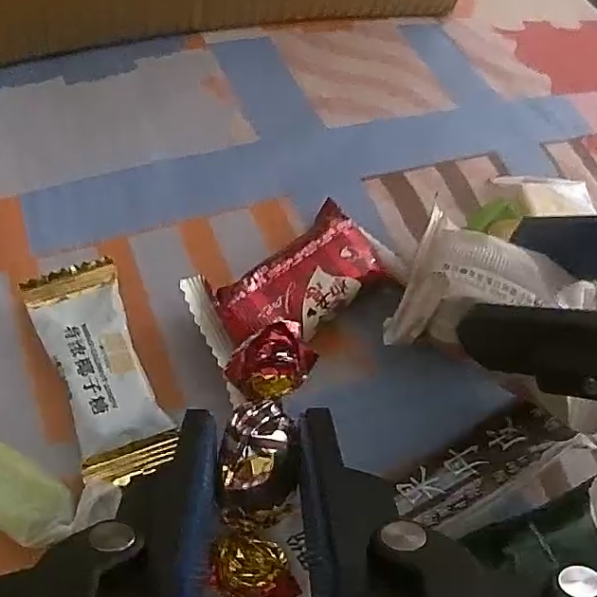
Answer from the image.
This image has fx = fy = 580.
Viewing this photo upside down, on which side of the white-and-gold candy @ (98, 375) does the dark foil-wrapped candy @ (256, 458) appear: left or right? Left.
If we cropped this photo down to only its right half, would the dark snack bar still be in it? Yes.
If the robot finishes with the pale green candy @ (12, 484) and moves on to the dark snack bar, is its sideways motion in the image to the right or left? Right.
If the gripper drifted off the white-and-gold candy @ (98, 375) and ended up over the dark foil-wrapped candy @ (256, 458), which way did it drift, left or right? Right.
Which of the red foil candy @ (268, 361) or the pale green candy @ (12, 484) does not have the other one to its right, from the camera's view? The red foil candy.
